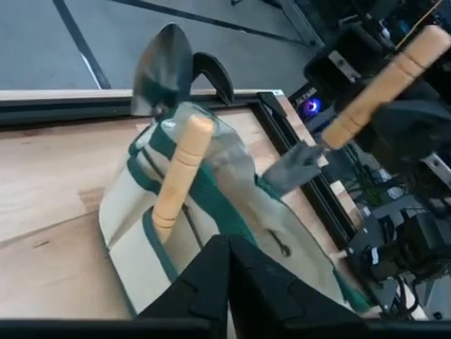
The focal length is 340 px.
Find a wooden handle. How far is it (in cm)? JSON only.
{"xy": [434, 41], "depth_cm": 20.5}
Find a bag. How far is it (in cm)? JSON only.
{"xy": [219, 193], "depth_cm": 21.1}
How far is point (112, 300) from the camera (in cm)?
30.3
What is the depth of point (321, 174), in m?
0.679
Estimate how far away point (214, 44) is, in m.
2.894
